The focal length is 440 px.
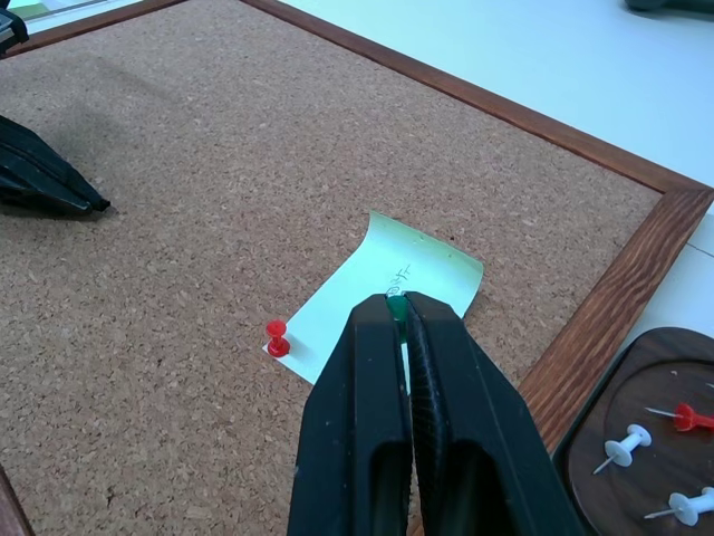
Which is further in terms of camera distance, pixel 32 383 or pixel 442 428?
pixel 32 383

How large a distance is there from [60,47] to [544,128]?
30.9cm

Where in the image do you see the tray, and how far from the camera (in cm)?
(602, 392), 14.0 cm

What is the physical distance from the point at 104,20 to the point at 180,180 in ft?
0.67

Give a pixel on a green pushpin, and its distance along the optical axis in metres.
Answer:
(395,302), 0.095 metres

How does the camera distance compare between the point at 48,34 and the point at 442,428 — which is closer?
the point at 442,428

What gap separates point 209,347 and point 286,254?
48 mm

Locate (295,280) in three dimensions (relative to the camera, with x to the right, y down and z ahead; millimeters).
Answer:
(-21, 5, 167)

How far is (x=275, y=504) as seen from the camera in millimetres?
119

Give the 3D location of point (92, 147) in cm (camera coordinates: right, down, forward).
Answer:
(-13.0, -6.1, 21.8)

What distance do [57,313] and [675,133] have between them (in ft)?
1.04

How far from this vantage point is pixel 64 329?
15.3 centimetres

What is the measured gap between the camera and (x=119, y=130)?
0.23 metres

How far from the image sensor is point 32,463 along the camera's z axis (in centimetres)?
12.5

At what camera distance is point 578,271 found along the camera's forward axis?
171mm

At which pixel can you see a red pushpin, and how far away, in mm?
(276,338), 145 mm

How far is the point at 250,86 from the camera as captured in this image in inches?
10.07

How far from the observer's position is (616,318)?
0.506 feet

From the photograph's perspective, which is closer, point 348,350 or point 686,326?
point 348,350

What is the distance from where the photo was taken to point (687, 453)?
129mm
